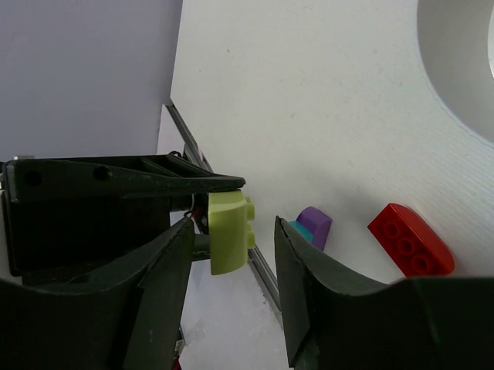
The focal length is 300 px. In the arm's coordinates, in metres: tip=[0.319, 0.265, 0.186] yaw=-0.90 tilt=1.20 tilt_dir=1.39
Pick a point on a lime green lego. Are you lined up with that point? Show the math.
Lime green lego: at (230, 212)
Spot straight below the gripper: (425, 200)
Offset right in the image: about 0.008 m (measured parallel to the ground, though from here the point appears left of the landing spot)
Offset up in the image: about 0.007 m (measured parallel to the ground, though from here the point appears below the landing spot)
Image right, in the arm's axes = (cos(yaw), sin(yaw)) = (cos(-0.90), sin(-0.90)) = (0.622, -0.783)
Image up, in the arm's axes = (-sin(yaw), cos(yaw)) = (0.783, 0.622)
Move = offset right * image right + offset up * image up = 0.008 * (0.622, -0.783) + 0.007 * (0.783, 0.622) = (0.010, -0.002) m
Goal = tip + move = (0.319, 0.265) + (0.010, -0.002) = (0.329, 0.263) m
Distance to move = sqrt(0.010^2 + (-0.002)^2) = 0.010 m
Lined up (within 0.02 m)? 0.010 < 0.02, so yes
